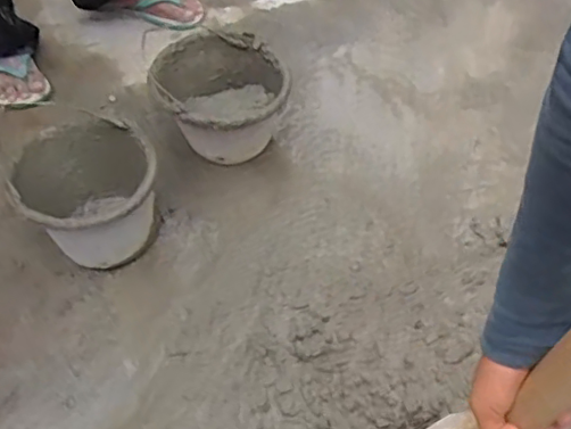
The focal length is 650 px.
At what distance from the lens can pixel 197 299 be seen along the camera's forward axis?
1040mm

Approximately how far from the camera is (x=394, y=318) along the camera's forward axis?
36.66 inches

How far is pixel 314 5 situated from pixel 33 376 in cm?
95.7

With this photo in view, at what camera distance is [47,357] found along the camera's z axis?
3.343 feet

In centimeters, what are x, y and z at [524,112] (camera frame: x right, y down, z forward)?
(46.1, -19.7, 122.4)

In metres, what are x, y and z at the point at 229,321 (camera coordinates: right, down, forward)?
(-0.082, 0.160, 0.987)

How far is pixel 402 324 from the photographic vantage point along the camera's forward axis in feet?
3.02

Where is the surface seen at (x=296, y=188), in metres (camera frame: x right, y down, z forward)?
(0.022, -0.048, 1.192)

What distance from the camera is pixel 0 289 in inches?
43.25

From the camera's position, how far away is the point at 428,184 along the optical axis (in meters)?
1.17

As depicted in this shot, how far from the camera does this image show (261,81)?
1231 mm

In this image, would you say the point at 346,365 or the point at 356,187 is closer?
the point at 346,365

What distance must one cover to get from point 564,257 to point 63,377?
80.5 centimetres

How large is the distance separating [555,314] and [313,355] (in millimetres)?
506

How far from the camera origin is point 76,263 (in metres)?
1.10

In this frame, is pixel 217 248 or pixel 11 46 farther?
pixel 11 46

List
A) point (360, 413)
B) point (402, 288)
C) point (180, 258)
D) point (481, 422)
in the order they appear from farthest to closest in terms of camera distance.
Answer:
point (180, 258) → point (402, 288) → point (360, 413) → point (481, 422)

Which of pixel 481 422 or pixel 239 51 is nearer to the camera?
pixel 481 422

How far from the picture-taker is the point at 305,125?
50.43 inches

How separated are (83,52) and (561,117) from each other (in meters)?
1.24

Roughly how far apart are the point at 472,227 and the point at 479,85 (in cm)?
35.3

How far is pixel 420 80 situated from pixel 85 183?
68.7 centimetres

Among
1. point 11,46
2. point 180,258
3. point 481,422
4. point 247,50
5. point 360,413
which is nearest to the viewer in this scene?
point 481,422
